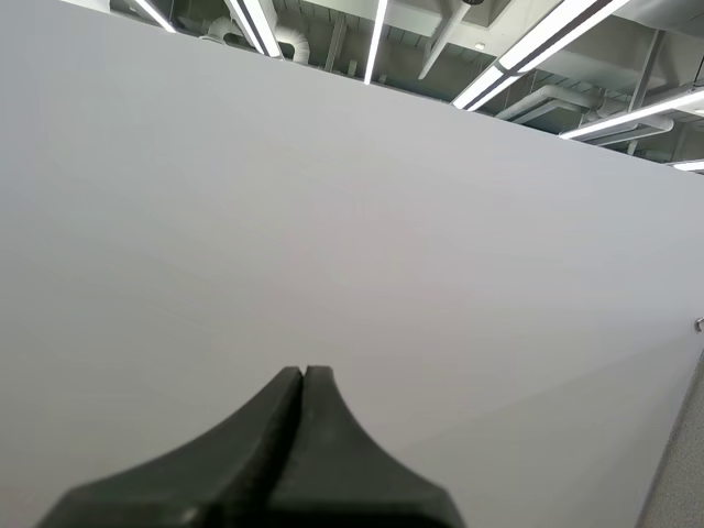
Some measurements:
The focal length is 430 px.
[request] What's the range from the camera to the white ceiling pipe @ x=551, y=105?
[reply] around 435.1 cm
